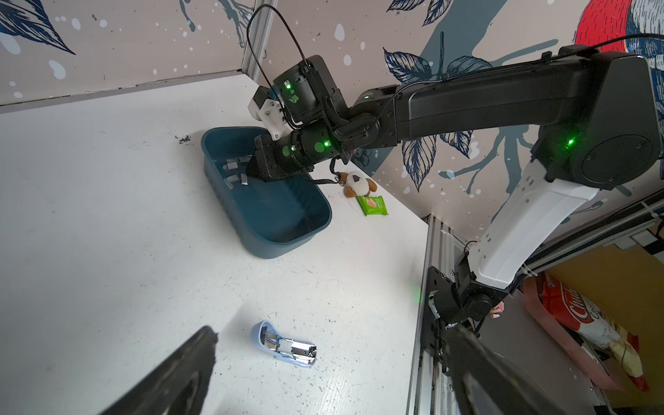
Depth ordering question: point (432, 394) in front of point (496, 55) relative to the camera? Reply YES or NO.
YES
Between point (116, 136) and point (588, 170), which is nearer the lens? Answer in a sentence.
Out of point (588, 170) and point (116, 136), closest to the camera is point (588, 170).
quick check: point (193, 371) or point (534, 180) closer to cam? Answer in a sentence.
Looking at point (193, 371) and point (534, 180), what sits nearer the lens is point (193, 371).
